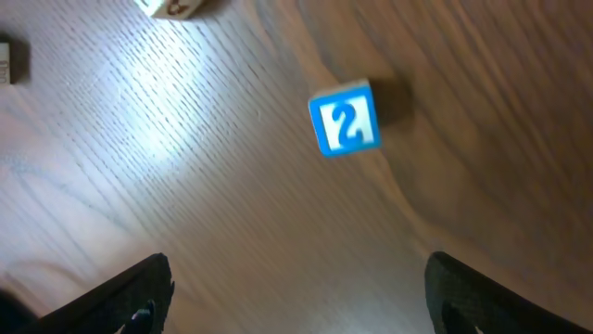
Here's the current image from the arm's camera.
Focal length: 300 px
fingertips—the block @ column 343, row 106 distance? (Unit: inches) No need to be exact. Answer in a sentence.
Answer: The fingertips are 3 inches from the block @ column 343, row 106.
